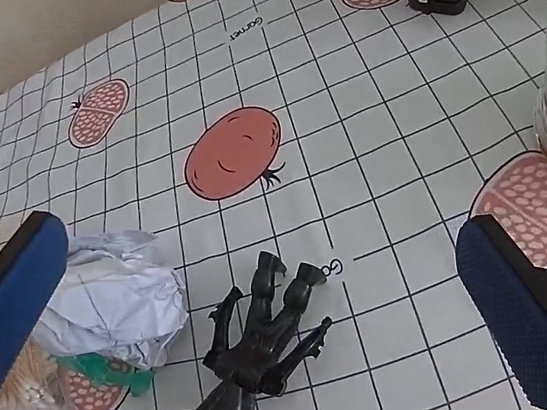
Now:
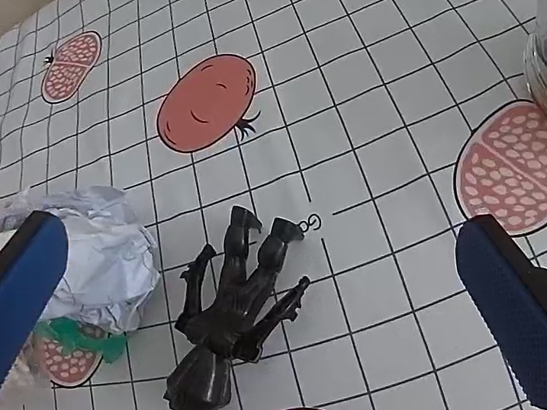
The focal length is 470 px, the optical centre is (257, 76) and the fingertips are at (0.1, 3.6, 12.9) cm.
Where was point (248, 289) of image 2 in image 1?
[273, 329]
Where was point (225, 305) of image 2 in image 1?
[251, 343]
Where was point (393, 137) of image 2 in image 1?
[410, 187]
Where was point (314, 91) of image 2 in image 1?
[336, 144]
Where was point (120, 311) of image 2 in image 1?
[149, 348]
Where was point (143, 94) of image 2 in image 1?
[171, 142]
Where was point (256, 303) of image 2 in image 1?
[281, 341]
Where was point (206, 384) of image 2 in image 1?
out of view
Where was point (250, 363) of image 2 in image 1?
[274, 397]
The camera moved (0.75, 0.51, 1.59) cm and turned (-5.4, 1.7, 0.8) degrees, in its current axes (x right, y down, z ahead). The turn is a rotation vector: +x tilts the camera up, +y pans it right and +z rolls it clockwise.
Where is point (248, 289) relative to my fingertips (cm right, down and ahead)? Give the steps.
Match in image 1: (273, 329)
Lens distortion: too large to triangulate
Estimated depth ~ 19.5 cm
Right of the camera ~ -0.4 cm
Down from the camera ~ 9.5 cm
Offset = (right, down, depth) - fingertips = (-0.4, 9.5, 19.5) - (0.1, 3.6, 12.9) = (-0.5, 5.9, 6.6) cm
If I closed now, would that point be between the fingertips? no
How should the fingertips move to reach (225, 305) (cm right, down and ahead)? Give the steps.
Match in image 1: (251, 343)
Lens distortion: too large to triangulate
Estimated depth ~ 19.2 cm
Right of the camera ~ -1.4 cm
Down from the camera ~ 10.2 cm
Offset = (right, down, depth) - fingertips = (-1.4, 10.2, 19.2) - (0.1, 3.6, 12.9) = (-1.5, 6.6, 6.3) cm
If I closed now, would that point be between the fingertips? no
